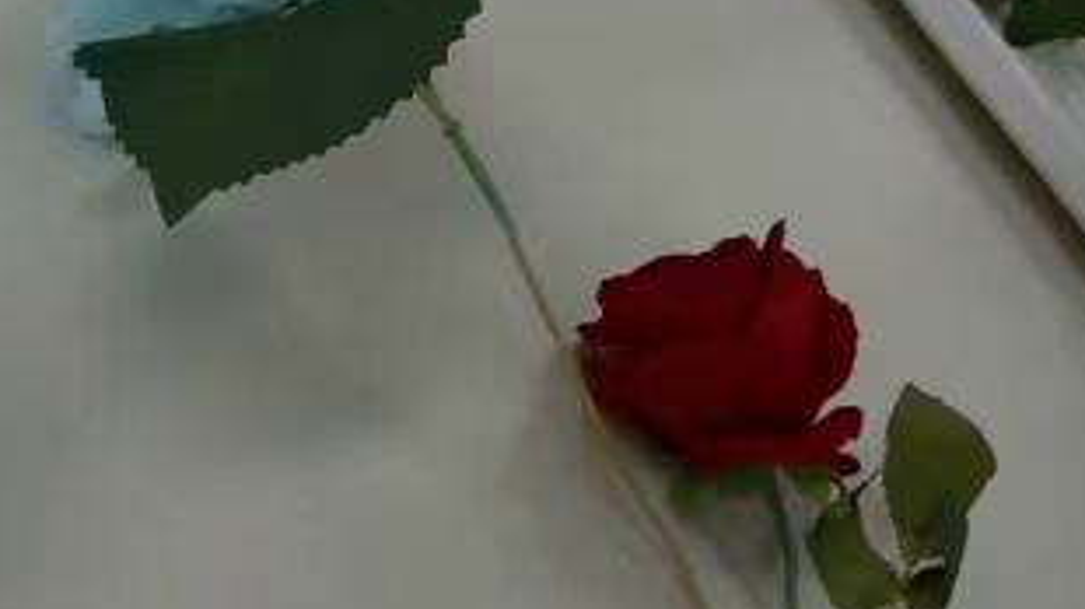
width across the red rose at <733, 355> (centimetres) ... 7.9
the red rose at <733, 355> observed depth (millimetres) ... 391
